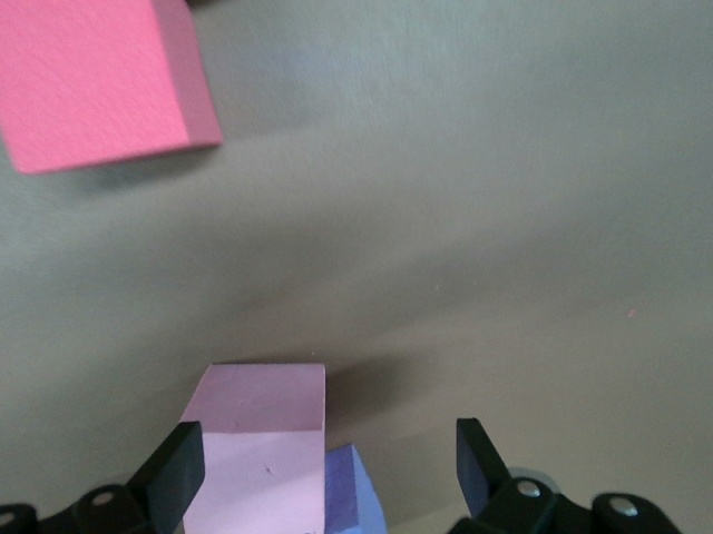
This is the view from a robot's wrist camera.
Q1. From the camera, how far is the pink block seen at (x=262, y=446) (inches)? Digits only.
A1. 7.1

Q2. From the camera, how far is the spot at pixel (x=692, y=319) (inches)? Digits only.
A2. 9.8

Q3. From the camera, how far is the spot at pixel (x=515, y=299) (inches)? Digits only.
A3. 9.2

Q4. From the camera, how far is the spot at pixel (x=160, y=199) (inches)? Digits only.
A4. 8.0

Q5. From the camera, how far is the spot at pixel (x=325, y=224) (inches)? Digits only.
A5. 8.4

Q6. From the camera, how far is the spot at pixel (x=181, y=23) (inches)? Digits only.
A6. 6.5

